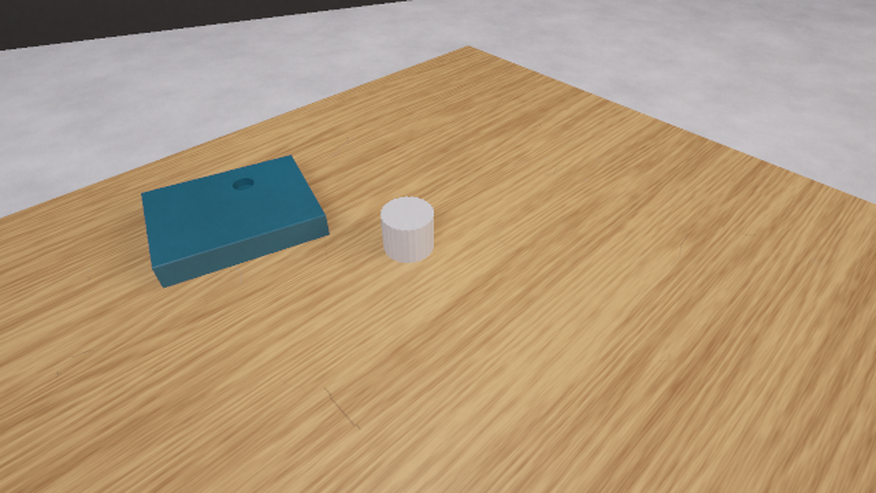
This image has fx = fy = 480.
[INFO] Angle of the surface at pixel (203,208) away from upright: 90°
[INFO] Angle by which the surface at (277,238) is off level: 89°
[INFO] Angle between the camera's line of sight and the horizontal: 43°
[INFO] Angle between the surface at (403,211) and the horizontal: 0°
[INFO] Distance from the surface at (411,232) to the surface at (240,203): 4 inches
